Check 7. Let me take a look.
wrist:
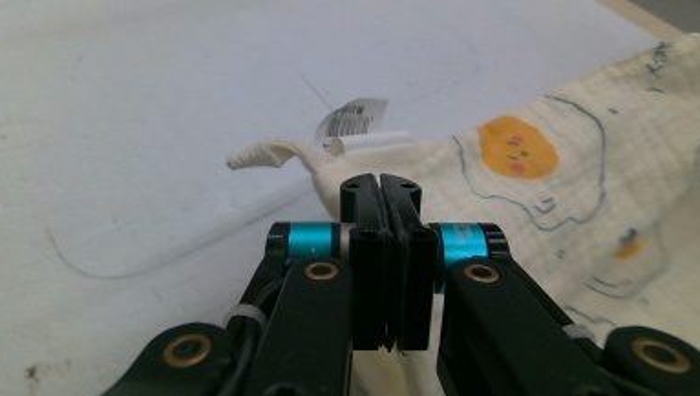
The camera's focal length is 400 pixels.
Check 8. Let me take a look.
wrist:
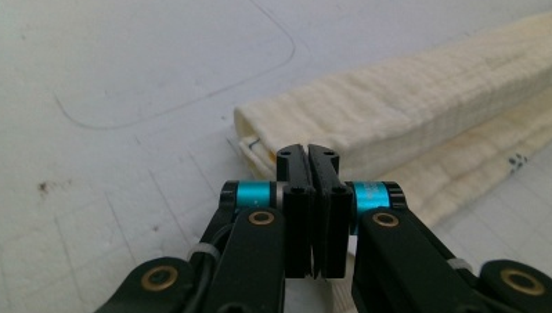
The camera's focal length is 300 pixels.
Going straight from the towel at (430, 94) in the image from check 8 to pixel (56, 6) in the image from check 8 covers 0.240 m.
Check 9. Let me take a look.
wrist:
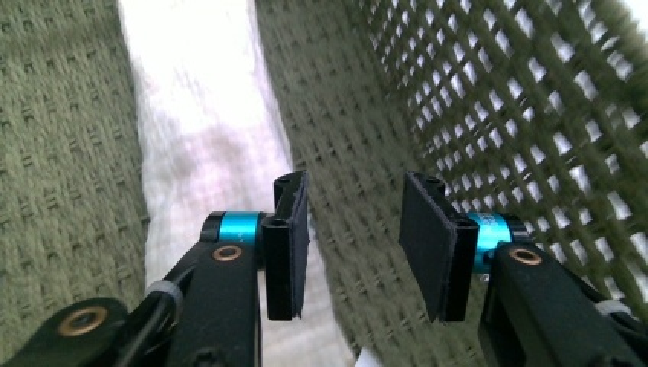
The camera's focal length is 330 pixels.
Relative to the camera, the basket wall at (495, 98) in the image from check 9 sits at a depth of 0.134 m.
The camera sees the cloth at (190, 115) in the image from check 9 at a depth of 0.160 m.
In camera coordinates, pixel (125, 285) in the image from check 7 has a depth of 0.146 m.
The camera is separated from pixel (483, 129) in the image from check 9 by 0.146 m.
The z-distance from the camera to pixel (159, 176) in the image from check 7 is 0.177 m.
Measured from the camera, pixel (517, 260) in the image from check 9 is 0.068 m away.
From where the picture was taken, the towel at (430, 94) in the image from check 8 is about 0.149 m away.
